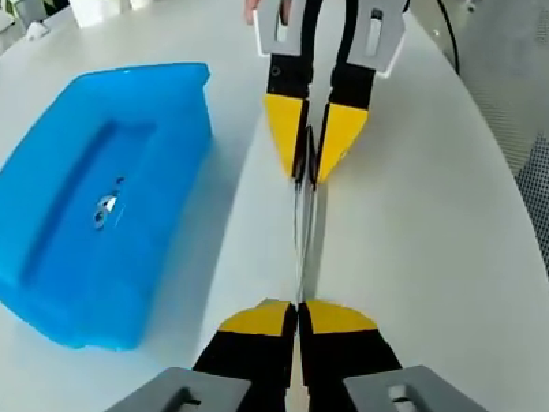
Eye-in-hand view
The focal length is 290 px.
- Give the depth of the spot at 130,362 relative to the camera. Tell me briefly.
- Close to 11.4 centimeters.
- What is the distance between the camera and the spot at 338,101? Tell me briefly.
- About 13.9 centimeters from the camera.
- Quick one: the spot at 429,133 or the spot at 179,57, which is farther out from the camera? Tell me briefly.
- The spot at 179,57, I'd say.
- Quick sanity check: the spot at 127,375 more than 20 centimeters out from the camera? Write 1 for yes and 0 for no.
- 0
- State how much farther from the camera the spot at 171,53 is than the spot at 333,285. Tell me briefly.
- It's 15.2 centimeters farther away.
